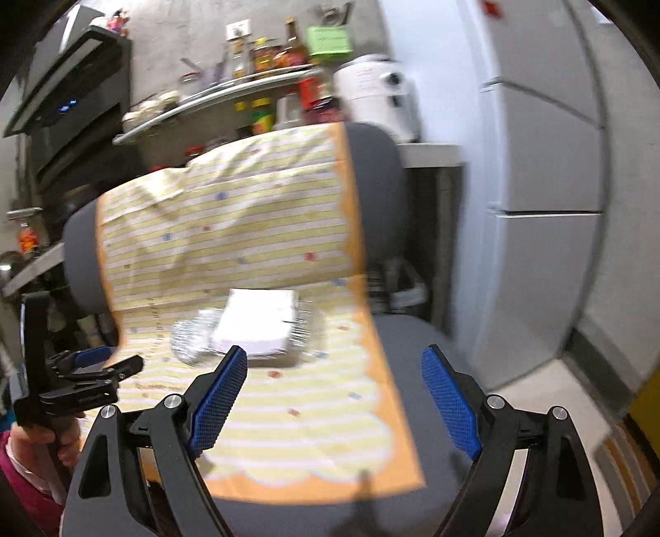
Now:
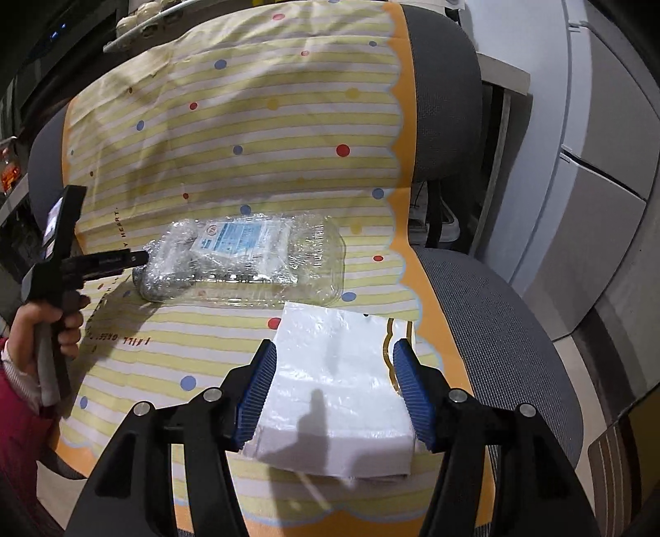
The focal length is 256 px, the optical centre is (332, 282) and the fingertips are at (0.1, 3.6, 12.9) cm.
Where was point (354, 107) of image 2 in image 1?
[314, 224]
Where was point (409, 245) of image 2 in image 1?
[366, 316]
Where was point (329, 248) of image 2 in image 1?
[311, 324]
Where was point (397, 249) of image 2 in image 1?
[356, 321]
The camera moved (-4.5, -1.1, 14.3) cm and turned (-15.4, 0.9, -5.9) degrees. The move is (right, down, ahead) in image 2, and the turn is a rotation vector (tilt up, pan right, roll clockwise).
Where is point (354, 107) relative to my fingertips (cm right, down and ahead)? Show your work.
Same point in image 1: (314, 224)
Lens distortion: too large to triangulate
Depth ≈ 24.0 cm
Right of the camera ≈ 2.5 cm
Down from the camera ≈ -19.8 cm
From the fingertips = (right, down, depth) − fingertips = (2.5, -19.8, 24.0) − (0.1, 3.6, 12.9) = (2.4, -23.4, 11.1) cm
Between the fingers? no
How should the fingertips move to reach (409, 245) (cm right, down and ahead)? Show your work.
Same point in image 1: (366, 316)
Lens distortion: small
With the camera's turn undone = (366, 316) rotated by (15.4, -0.9, 5.9) degrees = (362, 250)
Parallax in x = 362 − 409 = -47 px
Pixels from centre = 362 − 332 = 30 px
Depth = (focal length × move right − pixels from centre × move ahead) / parallax = (256 × (-4.5) − 30 × 14.3) / (-47) = (-1152 − 429) / (-47) = -1581 / (-47) = 33.6 cm
Right of the camera ≈ 10.6 cm
Down from the camera ≈ -5.0 cm
From the fingertips = (right, down, depth) − fingertips = (10.6, -5.0, 33.6) − (0.1, 3.6, 12.9) = (10.5, -8.6, 20.7) cm
Between the fingers? no
